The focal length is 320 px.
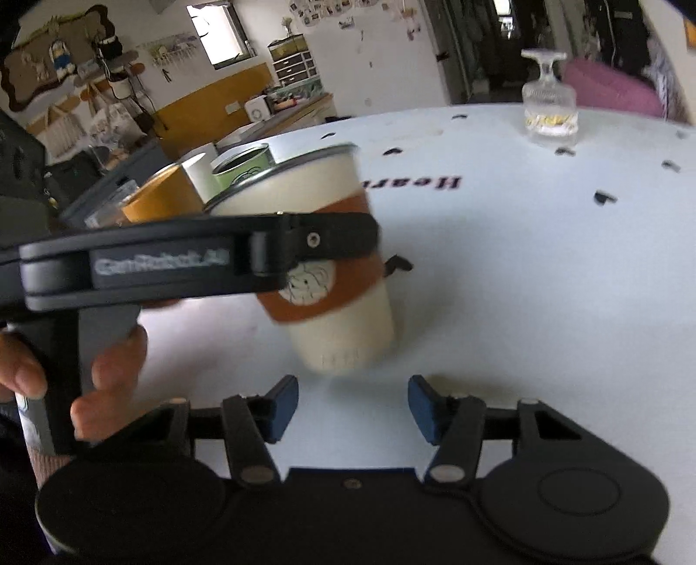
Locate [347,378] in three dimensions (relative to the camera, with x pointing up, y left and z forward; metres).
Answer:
(-0.043, 0.004, 0.177)

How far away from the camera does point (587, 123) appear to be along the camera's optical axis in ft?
1.082

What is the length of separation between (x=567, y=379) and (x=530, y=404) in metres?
0.076

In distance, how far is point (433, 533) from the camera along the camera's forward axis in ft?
0.133

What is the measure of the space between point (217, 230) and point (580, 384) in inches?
6.52

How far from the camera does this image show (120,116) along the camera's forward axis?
138.1 cm

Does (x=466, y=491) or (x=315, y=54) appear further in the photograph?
(x=315, y=54)

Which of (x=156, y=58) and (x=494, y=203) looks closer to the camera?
(x=494, y=203)

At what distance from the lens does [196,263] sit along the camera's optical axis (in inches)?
2.85

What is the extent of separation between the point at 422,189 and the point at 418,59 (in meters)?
2.549

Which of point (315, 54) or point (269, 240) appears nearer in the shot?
point (269, 240)

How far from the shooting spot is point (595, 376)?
0.127 meters

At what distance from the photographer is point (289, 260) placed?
3.47 inches

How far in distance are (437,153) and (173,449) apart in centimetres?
38.6

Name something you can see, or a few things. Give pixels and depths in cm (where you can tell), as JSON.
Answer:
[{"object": "green cup", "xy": [242, 167], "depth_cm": 29.5}, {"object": "desk", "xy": [544, 283], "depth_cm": 17.7}, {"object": "white cup", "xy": [200, 170], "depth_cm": 32.1}, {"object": "glass goblet", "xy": [549, 104]}, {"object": "orange cup", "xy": [161, 198], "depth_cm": 21.6}]

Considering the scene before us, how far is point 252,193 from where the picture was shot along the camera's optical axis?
112 millimetres

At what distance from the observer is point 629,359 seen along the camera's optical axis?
0.404 feet

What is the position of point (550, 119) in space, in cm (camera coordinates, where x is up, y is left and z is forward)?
(20.8, -22.3, 27.5)
